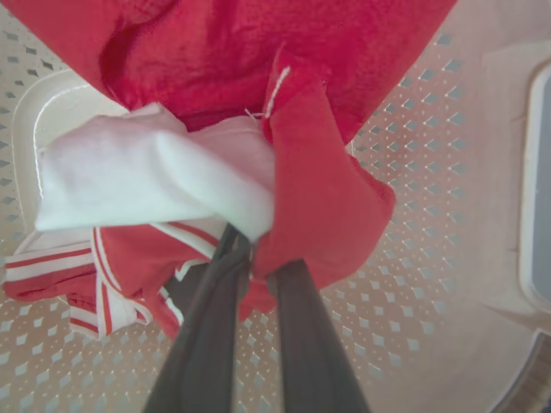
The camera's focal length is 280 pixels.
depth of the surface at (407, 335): 174 mm.
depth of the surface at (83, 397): 163 mm.
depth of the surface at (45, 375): 162 mm.
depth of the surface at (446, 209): 167 mm.
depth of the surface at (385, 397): 151 mm.
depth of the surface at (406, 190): 196 mm.
